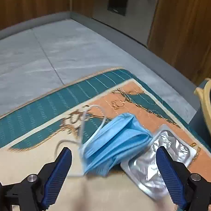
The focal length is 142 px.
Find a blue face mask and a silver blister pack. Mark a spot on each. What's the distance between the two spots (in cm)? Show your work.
Blue face mask: pixel (117, 140), depth ≈ 15.4 cm
Silver blister pack: pixel (148, 166), depth ≈ 15.8 cm
Difference in the image plane ≈ 5.1 cm
Depth difference = 15.8 − 15.4 = 0.4 cm
Distance = √(difference in the image plane² + depth difference²) = √(5.1² + 0.4²) = 5.1 cm
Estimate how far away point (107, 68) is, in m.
0.680
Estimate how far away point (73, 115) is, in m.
0.202
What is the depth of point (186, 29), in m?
0.432
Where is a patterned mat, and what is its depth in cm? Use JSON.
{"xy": [27, 123], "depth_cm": 18.2}
